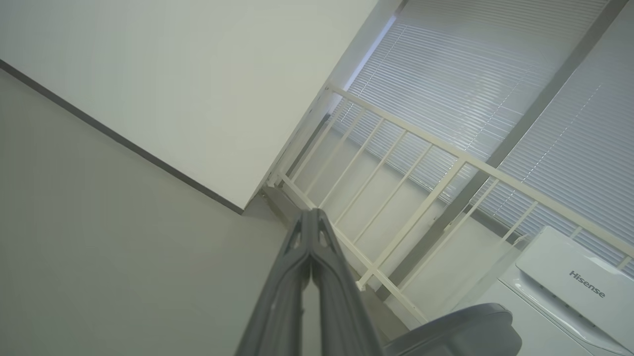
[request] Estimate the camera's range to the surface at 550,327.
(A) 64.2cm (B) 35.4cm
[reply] (B) 35.4cm
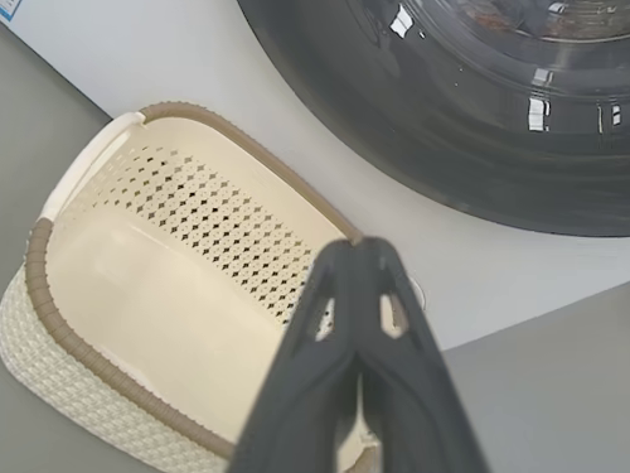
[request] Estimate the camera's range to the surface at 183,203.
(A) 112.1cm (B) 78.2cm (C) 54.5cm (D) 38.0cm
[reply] (C) 54.5cm
